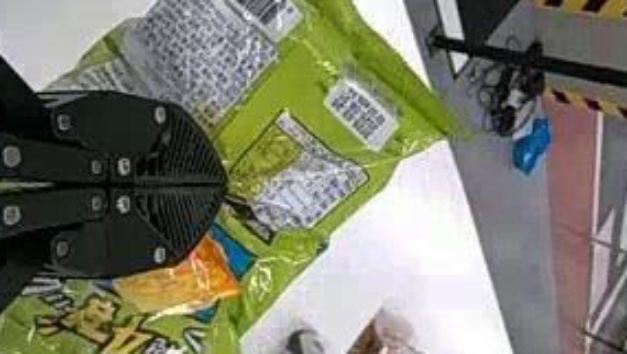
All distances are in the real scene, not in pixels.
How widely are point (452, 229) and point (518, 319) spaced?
362.8 cm

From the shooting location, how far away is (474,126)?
7.498 ft

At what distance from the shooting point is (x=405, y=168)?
0.653 metres

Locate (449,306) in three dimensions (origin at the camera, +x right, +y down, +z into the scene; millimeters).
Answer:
(303, 288, 1026)

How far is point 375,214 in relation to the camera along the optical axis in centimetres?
64.4

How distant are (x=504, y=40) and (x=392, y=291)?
6.107ft

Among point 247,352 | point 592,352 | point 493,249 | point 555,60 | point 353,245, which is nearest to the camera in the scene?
point 247,352

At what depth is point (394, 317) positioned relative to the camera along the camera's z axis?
85.6cm

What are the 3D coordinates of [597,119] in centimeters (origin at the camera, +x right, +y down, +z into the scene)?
(229.5, -46.6, 362.3)

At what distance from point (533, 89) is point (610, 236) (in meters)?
4.237

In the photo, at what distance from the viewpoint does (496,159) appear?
258.0 cm

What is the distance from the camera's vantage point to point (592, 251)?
16.869 ft

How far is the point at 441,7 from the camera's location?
1.792 metres

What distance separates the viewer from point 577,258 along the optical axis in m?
4.767

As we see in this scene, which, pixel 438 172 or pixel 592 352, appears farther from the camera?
pixel 592 352

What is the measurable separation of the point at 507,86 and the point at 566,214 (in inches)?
85.13

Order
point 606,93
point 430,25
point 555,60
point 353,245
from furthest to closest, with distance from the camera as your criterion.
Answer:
1. point 606,93
2. point 430,25
3. point 555,60
4. point 353,245

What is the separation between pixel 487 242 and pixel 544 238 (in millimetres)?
1138

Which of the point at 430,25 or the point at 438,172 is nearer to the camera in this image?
the point at 438,172

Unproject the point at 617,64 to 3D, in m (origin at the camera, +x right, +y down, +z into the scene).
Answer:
(1.462, -0.544, 2.147)

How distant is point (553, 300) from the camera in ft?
15.310

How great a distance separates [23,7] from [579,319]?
7.179 m

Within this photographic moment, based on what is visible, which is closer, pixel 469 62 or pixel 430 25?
pixel 430 25
